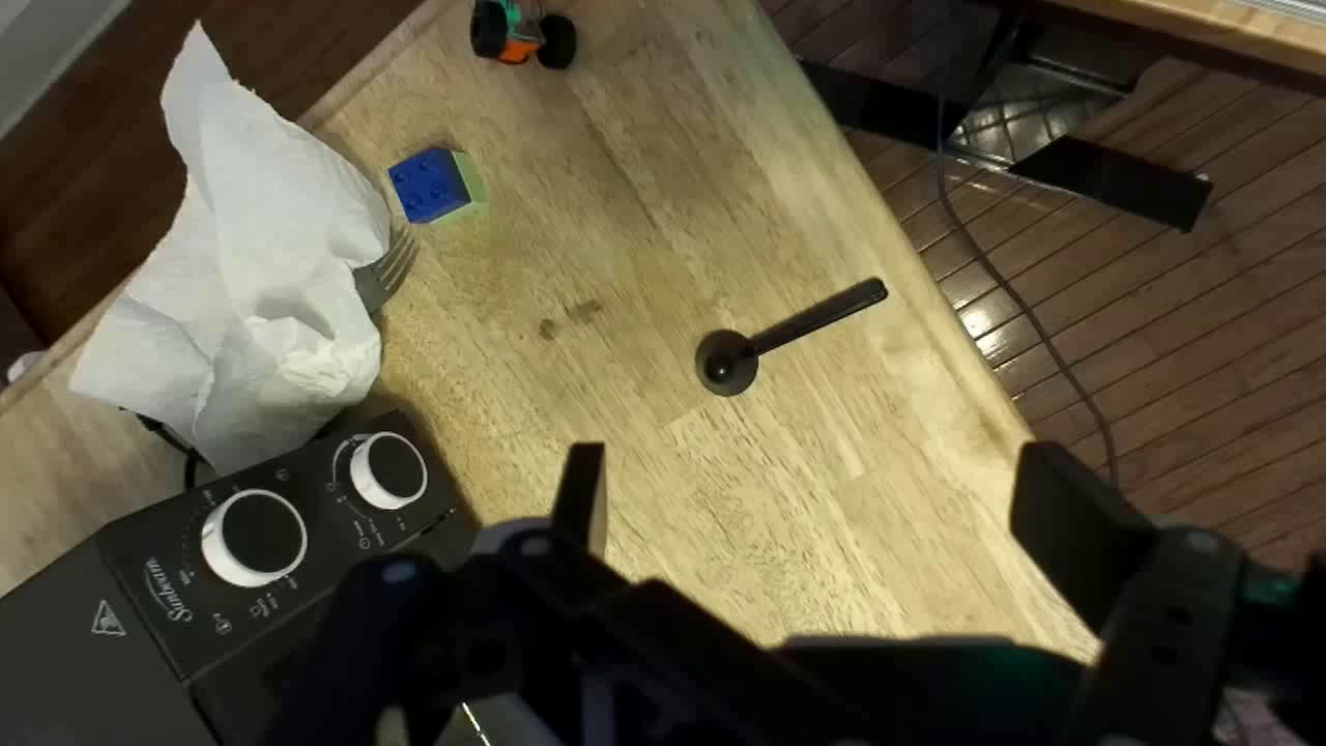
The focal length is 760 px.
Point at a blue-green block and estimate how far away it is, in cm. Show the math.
Position in the image: (430, 188)
Edge pixels: (398, 199), (474, 167)
Size in pixels = sqrt((474 - 398)^2 + (199 - 167)^2) = 82 px
Physical size ≈ 4.8 cm
Distance = focal length * physical size / size in pixels = 760 * 4.8 / 82 = 44.5 cm
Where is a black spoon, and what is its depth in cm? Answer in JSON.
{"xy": [726, 364], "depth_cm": 41.8}
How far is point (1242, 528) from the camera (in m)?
1.18
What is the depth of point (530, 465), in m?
0.47
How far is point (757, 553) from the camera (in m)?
0.44
